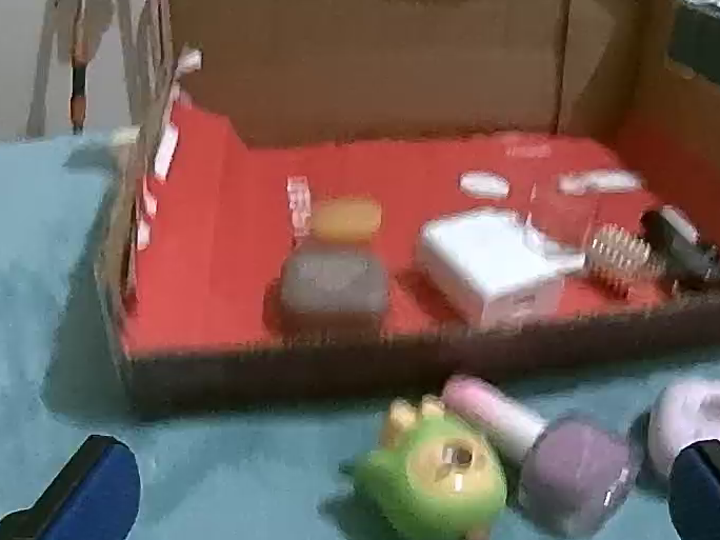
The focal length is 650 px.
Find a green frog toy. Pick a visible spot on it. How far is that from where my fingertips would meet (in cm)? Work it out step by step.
Where the fingertips would meet: at (398, 428), depth ~ 13.1 cm
Green frog toy: at (433, 494), depth ~ 17.8 cm
Forward = object depth - fingertip depth = 17.8 - 13.1 = 4.7 cm
Right of the fingertips ~ 1.0 cm
Down from the fingertips ~ 3.3 cm
Straight-line distance = sqrt(forward**2 + right**2 + down**2) = sqrt(4.7**2 + 1.0**2 + 3.3**2) = 5.8 cm
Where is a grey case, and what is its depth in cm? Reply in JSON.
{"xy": [333, 288], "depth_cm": 27.6}
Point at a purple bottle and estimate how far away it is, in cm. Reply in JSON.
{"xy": [570, 473], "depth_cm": 19.9}
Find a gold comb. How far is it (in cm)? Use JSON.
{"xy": [619, 257], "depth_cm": 30.7}
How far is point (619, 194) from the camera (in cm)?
41.9
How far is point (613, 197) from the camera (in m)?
0.41
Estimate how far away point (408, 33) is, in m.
0.43
